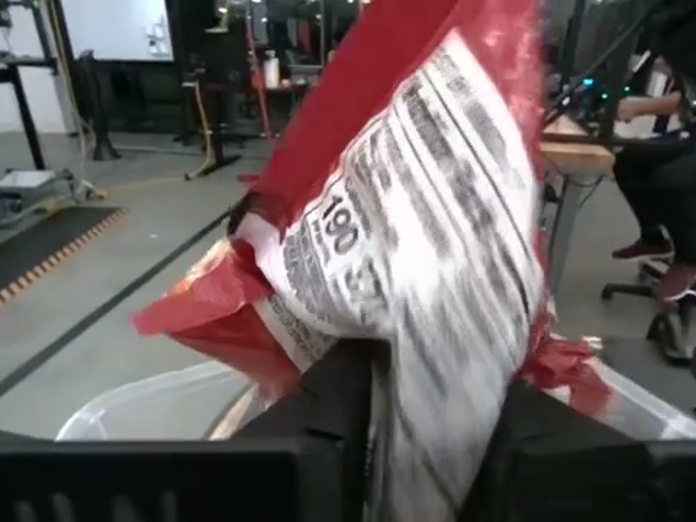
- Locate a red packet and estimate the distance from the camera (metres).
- <419, 248>, 0.08 m
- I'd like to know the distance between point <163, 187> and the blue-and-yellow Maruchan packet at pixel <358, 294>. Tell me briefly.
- This photo doesn't show any blue-and-yellow Maruchan packet.
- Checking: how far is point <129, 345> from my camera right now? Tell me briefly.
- It's 1.95 m away.
